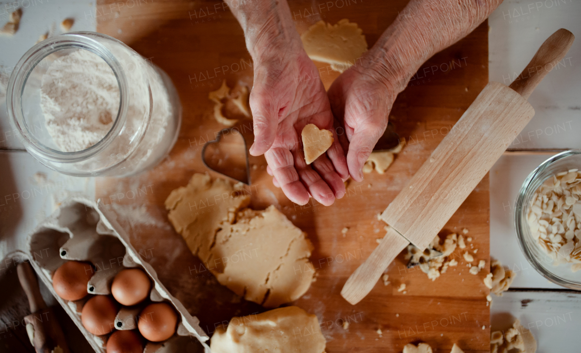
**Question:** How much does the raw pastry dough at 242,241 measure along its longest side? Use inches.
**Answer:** 9 in

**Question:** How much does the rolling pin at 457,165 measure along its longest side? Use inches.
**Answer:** 17 in

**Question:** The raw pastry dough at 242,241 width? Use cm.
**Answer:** 12 cm

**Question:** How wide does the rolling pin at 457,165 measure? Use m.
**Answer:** 0.06 m

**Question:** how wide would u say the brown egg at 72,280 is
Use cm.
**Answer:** 4 cm

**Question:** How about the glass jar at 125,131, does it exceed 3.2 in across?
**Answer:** yes

